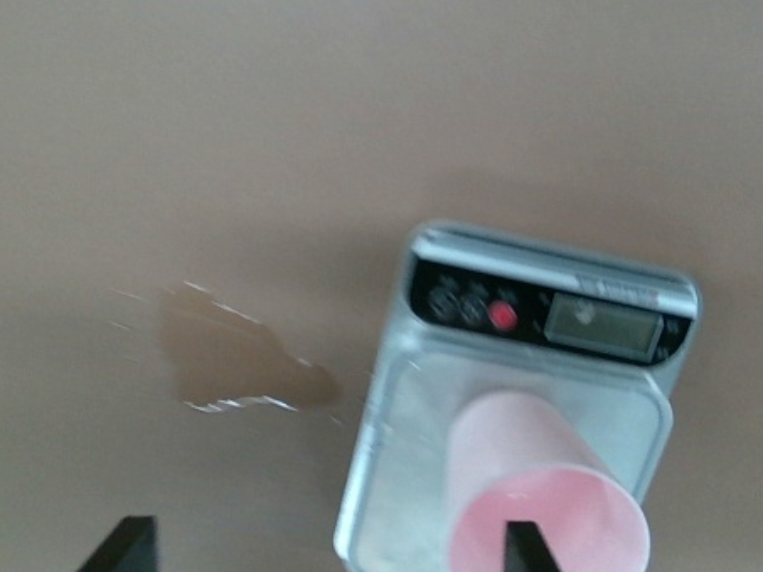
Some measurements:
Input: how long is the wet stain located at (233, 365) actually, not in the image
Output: 3.5 inches
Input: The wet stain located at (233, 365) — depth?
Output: 13.8 inches
